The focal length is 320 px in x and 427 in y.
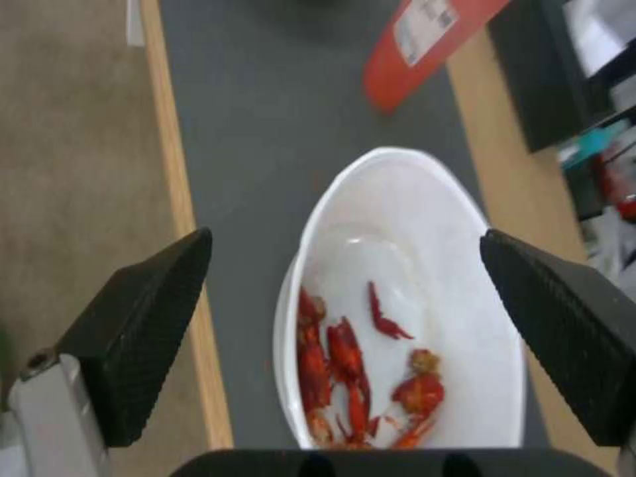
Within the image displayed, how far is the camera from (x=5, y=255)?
2.700 ft

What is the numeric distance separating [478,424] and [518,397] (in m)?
0.038

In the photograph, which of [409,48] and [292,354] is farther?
[409,48]

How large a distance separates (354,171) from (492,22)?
1.638 feet

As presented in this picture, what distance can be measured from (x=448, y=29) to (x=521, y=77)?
1.146 feet

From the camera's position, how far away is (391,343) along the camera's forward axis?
33.5 cm

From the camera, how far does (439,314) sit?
349 mm

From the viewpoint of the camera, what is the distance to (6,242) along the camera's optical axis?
2.714ft

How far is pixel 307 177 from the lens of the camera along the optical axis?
33.6 centimetres

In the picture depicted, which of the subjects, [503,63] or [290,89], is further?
[503,63]

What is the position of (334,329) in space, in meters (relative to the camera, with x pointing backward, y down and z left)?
(-0.289, 0.061, -0.014)

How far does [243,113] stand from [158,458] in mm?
877

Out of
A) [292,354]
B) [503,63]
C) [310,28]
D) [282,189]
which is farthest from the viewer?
[503,63]

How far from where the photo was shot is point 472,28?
295 millimetres

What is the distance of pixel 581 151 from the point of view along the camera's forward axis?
0.826 metres

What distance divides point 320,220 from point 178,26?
0.207 metres

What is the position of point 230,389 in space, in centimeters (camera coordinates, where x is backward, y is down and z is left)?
(-26.1, 9.2, 7.2)

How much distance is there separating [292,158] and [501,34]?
471mm

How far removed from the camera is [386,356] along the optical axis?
33.0 cm

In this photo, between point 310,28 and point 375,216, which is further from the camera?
point 310,28

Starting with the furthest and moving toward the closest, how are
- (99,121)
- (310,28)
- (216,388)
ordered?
(99,121)
(310,28)
(216,388)

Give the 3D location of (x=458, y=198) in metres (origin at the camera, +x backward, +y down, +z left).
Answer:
(-0.302, -0.029, -0.130)

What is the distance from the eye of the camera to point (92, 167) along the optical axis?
94.4 centimetres
